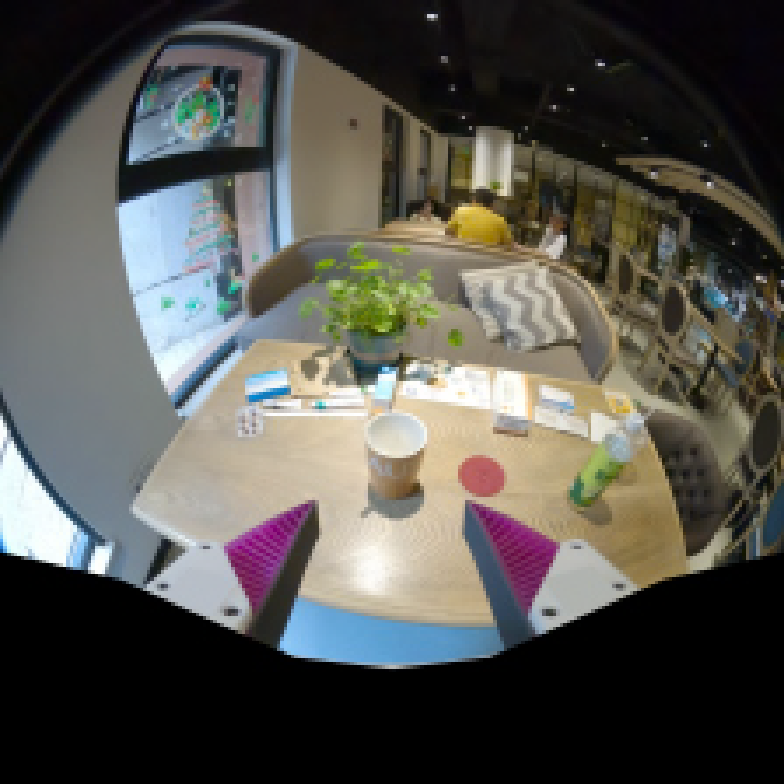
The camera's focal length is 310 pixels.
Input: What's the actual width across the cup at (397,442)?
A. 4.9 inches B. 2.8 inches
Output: B.
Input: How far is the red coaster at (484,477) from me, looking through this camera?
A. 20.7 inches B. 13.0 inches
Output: A.
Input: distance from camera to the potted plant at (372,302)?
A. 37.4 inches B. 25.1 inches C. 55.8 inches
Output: B.
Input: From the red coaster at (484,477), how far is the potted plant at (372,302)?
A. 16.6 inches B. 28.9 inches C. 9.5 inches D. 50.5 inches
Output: A.
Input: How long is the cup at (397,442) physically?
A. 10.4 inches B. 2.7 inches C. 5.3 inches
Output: C.
